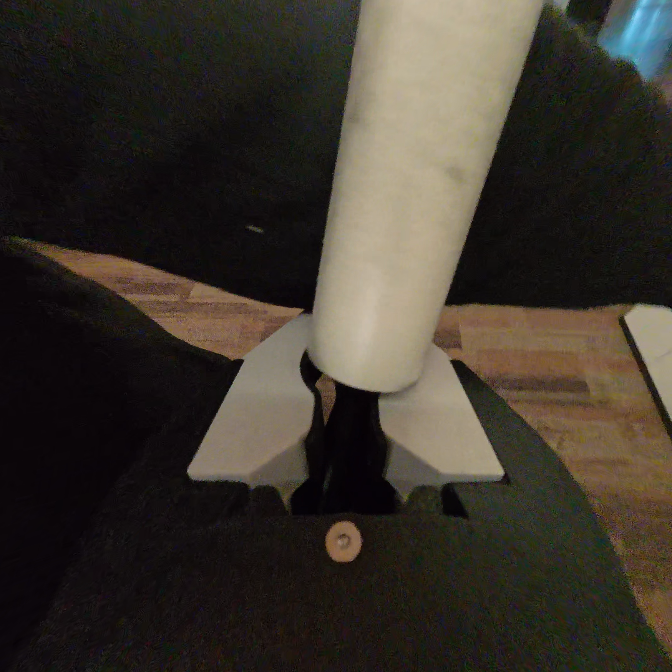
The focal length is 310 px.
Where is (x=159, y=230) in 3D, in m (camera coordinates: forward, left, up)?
(0.095, 0.053, 0.032)

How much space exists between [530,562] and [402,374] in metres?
0.039

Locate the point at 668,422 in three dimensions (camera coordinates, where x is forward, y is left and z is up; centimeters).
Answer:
(115.2, -129.0, -33.2)

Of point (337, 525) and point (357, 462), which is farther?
point (357, 462)

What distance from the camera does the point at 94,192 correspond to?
0.274 ft

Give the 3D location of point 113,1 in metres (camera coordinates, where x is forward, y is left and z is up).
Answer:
(0.061, 0.044, 0.066)

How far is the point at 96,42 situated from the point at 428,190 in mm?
75

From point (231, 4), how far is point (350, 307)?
6.7 cm

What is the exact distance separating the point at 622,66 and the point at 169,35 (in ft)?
0.464

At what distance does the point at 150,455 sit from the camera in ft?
0.225

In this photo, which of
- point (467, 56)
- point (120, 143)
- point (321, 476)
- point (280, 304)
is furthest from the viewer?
point (280, 304)

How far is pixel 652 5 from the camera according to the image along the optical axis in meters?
2.191

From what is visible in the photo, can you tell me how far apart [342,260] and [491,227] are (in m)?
0.063

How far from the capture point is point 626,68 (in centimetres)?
9.5

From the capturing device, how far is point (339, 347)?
0.071m

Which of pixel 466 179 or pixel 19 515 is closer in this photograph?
pixel 466 179

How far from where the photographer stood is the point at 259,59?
6.7 cm

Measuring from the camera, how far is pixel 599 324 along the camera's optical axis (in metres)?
1.412

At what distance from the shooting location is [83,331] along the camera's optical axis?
146mm

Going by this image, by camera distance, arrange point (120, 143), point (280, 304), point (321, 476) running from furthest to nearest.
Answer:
point (280, 304)
point (321, 476)
point (120, 143)

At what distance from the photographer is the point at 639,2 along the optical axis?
218.5 cm

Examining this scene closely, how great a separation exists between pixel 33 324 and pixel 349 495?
13.9 cm

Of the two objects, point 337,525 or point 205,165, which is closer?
point 337,525
